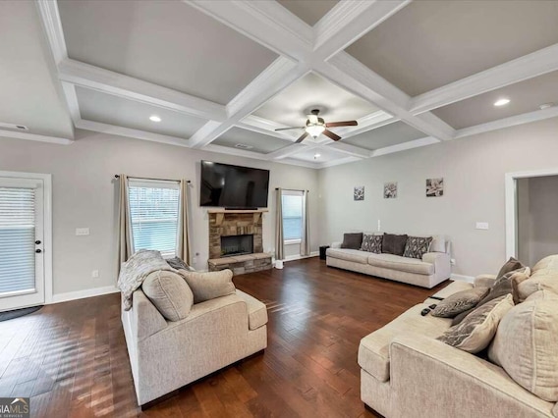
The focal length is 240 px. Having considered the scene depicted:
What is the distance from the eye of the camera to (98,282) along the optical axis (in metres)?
4.22

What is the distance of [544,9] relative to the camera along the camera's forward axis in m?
1.88

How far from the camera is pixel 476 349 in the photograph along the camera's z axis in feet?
4.16

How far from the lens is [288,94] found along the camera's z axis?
3.27 metres

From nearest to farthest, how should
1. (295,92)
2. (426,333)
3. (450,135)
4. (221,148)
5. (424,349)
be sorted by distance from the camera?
(424,349), (426,333), (295,92), (450,135), (221,148)

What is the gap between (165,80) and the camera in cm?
291

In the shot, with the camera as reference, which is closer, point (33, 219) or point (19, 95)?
point (19, 95)

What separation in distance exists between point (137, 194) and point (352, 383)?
4580 mm

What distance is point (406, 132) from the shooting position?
15.5 feet

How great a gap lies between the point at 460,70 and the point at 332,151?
11.0 feet

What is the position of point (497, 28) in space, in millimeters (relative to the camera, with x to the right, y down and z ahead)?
(1923, -1584, 2080)

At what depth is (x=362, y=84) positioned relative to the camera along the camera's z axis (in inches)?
107

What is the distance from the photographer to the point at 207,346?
2014mm

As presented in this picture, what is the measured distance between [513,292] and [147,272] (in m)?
2.77

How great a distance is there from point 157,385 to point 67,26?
118 inches

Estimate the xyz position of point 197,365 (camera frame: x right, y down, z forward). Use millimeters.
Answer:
(-653, 1269, 1966)

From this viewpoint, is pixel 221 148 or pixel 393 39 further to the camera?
pixel 221 148

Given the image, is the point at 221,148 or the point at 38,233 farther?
the point at 221,148

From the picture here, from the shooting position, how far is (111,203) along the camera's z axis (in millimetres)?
4376

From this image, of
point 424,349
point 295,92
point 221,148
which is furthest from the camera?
point 221,148

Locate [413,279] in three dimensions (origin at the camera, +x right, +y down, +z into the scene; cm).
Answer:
(246, 128, 436)

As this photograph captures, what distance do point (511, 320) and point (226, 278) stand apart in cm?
201

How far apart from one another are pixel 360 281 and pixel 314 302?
5.06 ft
